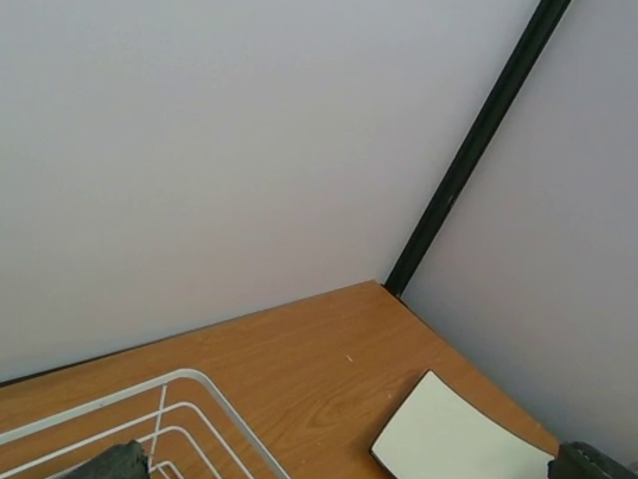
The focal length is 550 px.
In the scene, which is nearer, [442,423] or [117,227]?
[117,227]

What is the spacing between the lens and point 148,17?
0.441 meters

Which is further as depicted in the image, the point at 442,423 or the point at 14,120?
the point at 442,423

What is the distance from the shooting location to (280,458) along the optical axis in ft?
1.940

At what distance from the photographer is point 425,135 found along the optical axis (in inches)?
31.83

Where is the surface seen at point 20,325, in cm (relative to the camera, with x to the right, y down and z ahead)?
(-29.1, 8.4, 53.5)

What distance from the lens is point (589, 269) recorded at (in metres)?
0.805

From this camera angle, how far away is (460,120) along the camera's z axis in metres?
0.852

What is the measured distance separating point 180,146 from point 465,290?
605 millimetres

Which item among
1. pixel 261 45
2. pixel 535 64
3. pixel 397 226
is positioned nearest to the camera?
pixel 261 45

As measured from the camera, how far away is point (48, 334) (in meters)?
0.565

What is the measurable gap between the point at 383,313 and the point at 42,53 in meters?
0.647

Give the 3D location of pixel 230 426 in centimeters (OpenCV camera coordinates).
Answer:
(-9.9, 21.1, 60.3)

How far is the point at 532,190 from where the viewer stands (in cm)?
85.7

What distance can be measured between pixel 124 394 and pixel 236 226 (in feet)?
0.845

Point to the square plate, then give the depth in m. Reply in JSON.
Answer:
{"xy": [463, 465], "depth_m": 0.666}

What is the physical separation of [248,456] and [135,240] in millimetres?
259

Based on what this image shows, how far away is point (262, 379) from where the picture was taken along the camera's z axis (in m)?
0.685
